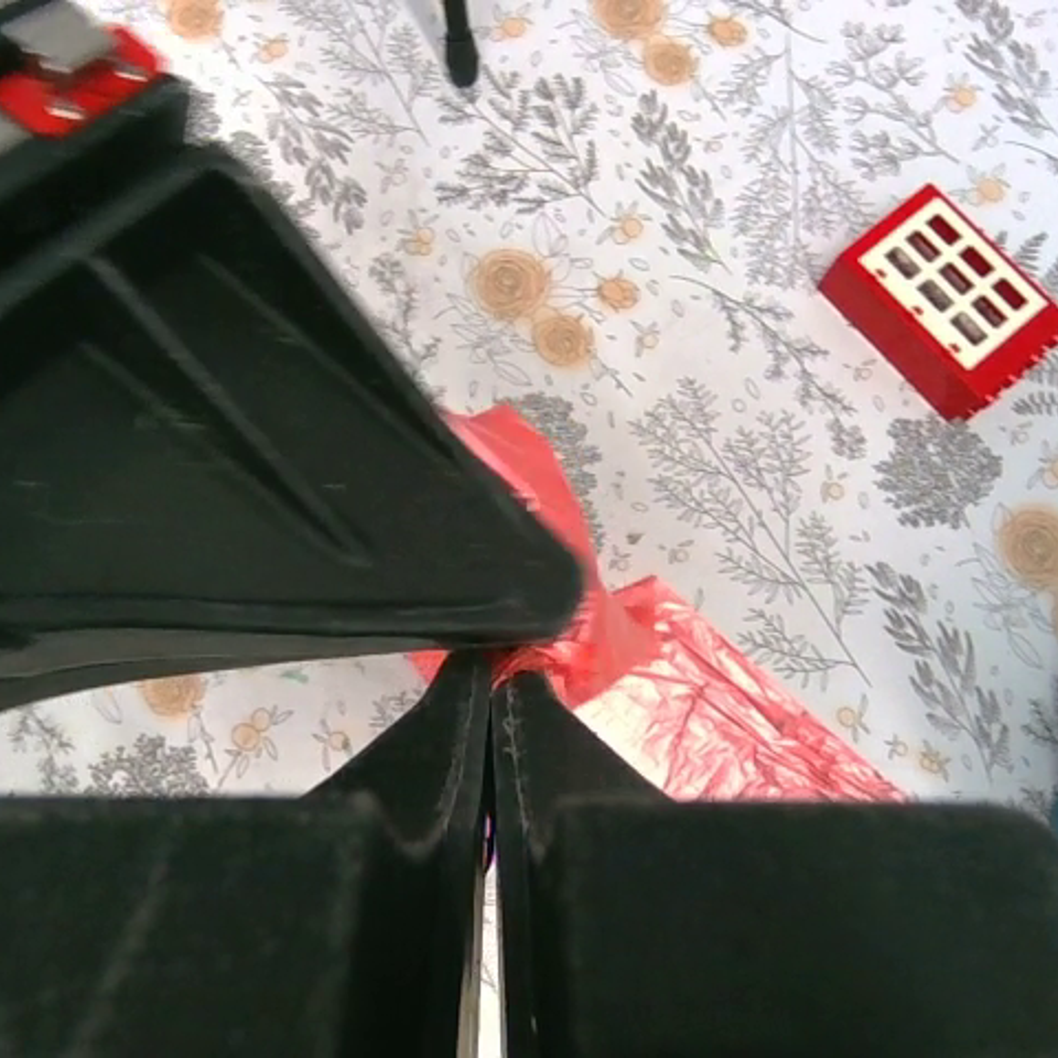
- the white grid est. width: 73mm
